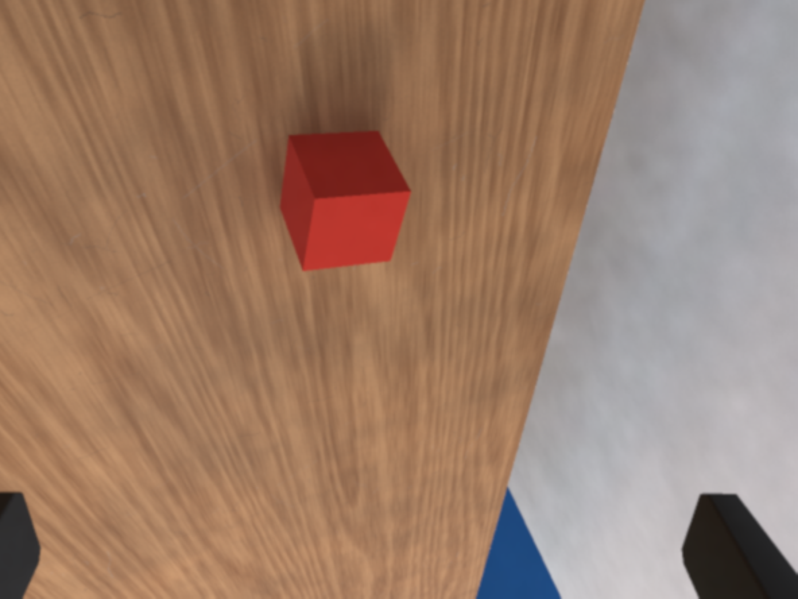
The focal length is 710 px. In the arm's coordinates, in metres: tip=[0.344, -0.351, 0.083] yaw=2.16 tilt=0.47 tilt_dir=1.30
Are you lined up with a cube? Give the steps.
Cube: at (343, 198)
Where the gripper would land: (207, 55)
Gap right in the image ≈ 0.027 m
Gap up in the image ≈ -0.032 m
Image right, in the arm's axes = (cos(yaw), sin(yaw)) = (cos(2.16), sin(2.16)) = (-0.556, 0.831)
Image up, in the arm's axes = (-sin(yaw), cos(yaw)) = (-0.831, -0.556)
Move = gap right × image right + gap up × image up = 0.027 × (-0.556, 0.831) + (-0.032) × (-0.831, -0.556) = (0.012, 0.040) m
New position = tip + move = (0.344, -0.351) + (0.012, 0.040) = (0.356, -0.311) m
Length of the move = √(0.012² + 0.040²) = 0.042 m
Lined up (within 0.02 m)? 0.042 ≥ 0.02, so no
